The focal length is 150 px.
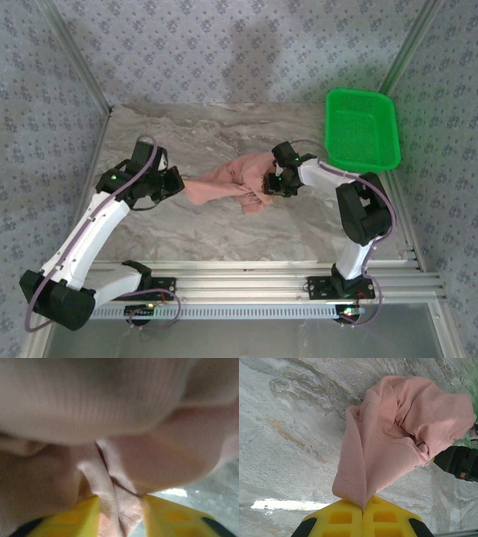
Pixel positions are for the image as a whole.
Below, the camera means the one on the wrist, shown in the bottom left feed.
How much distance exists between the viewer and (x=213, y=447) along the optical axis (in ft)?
0.245

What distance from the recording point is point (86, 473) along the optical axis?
86 mm

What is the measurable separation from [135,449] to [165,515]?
38mm

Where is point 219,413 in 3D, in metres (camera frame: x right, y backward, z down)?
(0.050, -0.072, -0.017)

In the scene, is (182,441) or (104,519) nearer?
(182,441)

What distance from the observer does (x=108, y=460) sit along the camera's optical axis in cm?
8.9

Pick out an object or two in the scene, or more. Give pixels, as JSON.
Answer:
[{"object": "t-shirt", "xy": [112, 402]}]

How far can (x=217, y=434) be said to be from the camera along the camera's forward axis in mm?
73

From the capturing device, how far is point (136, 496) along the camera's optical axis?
0.320 feet

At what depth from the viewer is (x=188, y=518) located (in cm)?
6.3

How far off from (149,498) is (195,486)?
0.038 meters

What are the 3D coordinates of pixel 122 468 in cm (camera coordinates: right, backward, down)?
(0.2, -8.8, 1.2)

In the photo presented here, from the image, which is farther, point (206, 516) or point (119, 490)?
point (119, 490)

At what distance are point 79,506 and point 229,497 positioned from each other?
0.095m

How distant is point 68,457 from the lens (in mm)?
83

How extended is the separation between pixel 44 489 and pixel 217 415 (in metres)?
0.093

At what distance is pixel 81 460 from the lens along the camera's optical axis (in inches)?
3.37

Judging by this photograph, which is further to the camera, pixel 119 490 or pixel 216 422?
pixel 119 490
